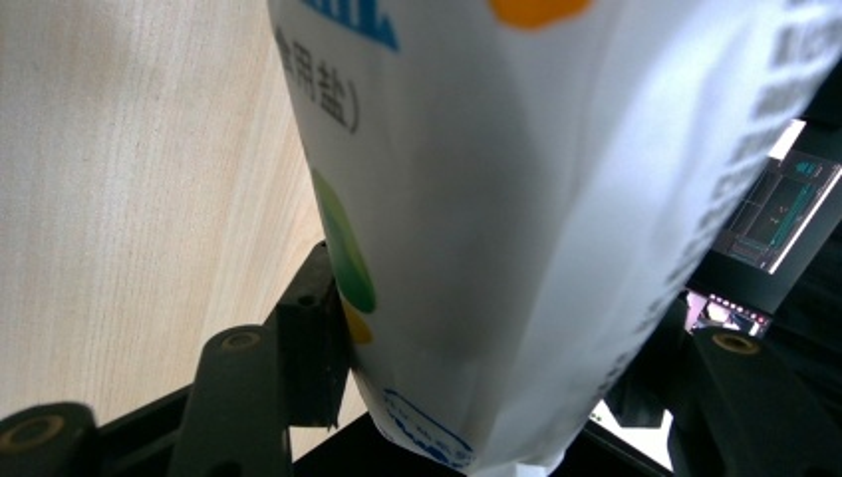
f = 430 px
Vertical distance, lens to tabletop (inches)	6.4
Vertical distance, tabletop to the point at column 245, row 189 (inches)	0.0
